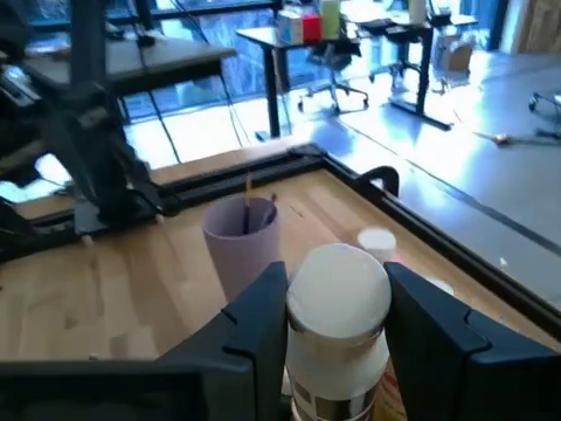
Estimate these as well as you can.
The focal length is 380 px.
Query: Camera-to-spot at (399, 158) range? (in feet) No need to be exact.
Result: 8 feet.
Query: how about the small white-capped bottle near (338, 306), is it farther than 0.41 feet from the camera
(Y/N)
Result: N.
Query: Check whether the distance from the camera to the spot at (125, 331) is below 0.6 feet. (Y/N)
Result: N.
